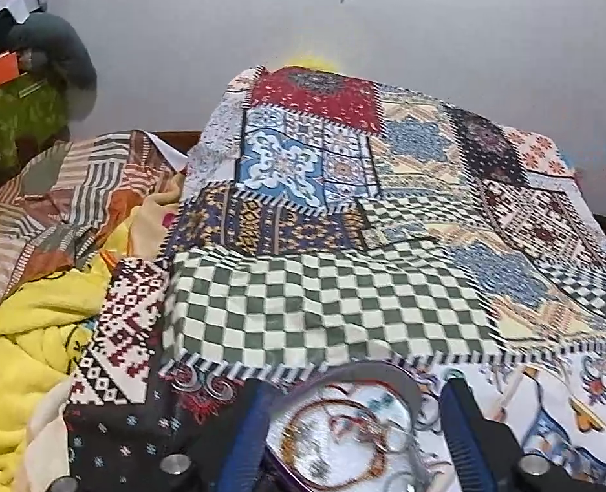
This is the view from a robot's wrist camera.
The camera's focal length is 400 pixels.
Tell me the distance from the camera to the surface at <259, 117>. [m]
About 0.601 m.
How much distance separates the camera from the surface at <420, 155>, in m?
Its depth is about 0.650 m.
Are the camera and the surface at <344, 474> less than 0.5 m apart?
Yes.
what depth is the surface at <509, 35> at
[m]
Around 1.199 m.
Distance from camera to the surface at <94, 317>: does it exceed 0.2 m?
Yes.
